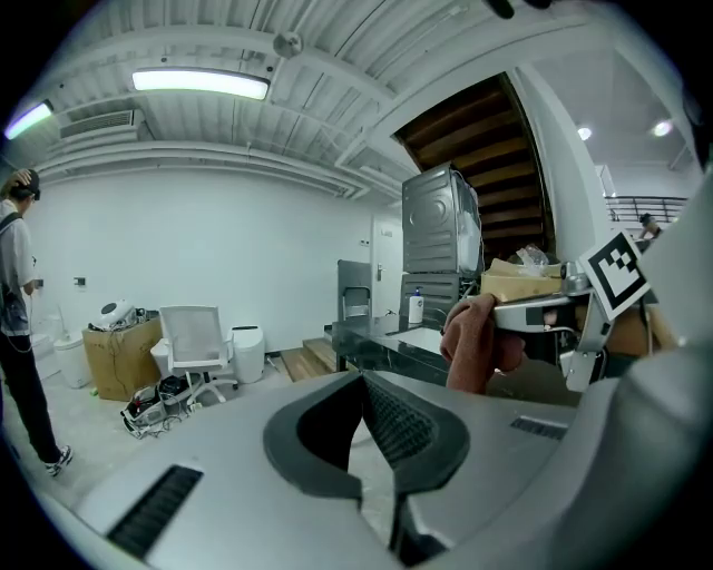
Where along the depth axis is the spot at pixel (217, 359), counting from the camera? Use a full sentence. The estimated depth of the spot at pixel (217, 359) from the camera is 1.0 m.
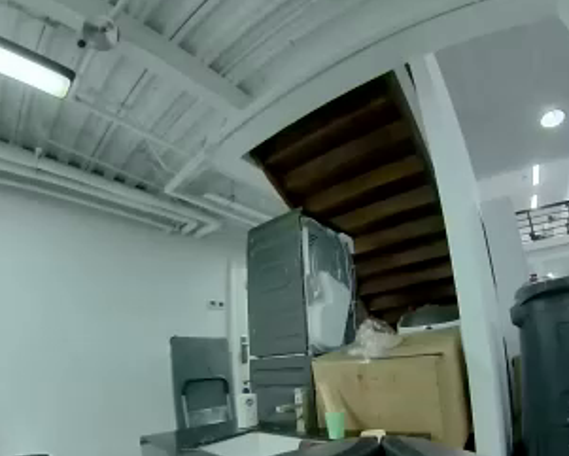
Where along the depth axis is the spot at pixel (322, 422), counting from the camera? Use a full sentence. The estimated depth of the spot at pixel (322, 422) from the camera is 0.9 m.
